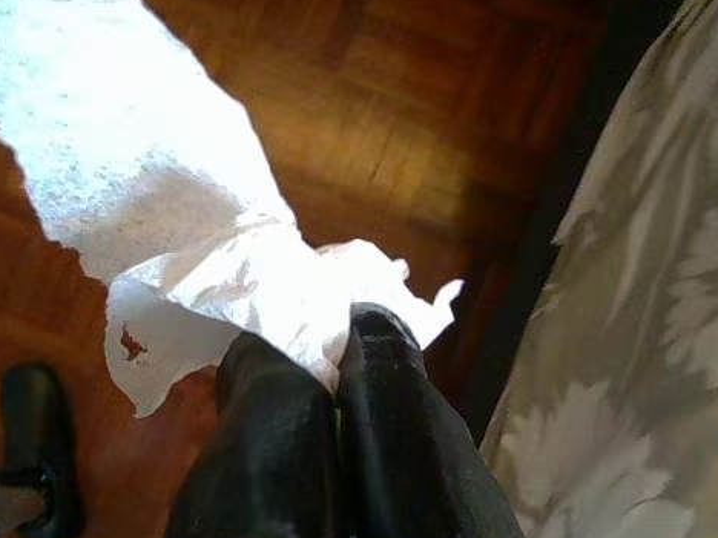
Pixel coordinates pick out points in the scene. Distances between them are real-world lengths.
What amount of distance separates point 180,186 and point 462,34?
2.017 ft

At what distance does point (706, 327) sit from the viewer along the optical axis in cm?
28.5

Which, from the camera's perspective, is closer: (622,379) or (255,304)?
(255,304)

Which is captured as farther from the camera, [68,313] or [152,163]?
[68,313]

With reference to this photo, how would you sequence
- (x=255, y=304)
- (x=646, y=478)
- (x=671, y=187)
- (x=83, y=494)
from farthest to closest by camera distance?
(x=83, y=494), (x=671, y=187), (x=646, y=478), (x=255, y=304)

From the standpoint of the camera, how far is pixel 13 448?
62.8 cm

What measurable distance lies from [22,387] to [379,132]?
0.473 m

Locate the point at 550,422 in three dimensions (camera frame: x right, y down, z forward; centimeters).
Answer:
(12.0, 9.8, 39.7)

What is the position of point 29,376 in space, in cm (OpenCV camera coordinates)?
(-35.9, 11.7, 64.0)

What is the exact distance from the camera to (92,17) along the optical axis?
121mm

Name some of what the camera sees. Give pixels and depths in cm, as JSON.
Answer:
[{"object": "white tissue", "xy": [154, 201], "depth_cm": 11.7}, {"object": "floral bedcover", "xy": [681, 337], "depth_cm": 29.9}]

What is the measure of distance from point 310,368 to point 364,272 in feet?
0.122

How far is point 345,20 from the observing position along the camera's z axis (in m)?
0.660

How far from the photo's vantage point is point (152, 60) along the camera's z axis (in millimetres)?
119

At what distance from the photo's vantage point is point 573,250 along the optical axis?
442 millimetres

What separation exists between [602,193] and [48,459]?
0.591 m

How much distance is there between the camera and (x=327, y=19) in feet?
2.163

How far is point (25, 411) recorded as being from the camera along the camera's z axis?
0.631m
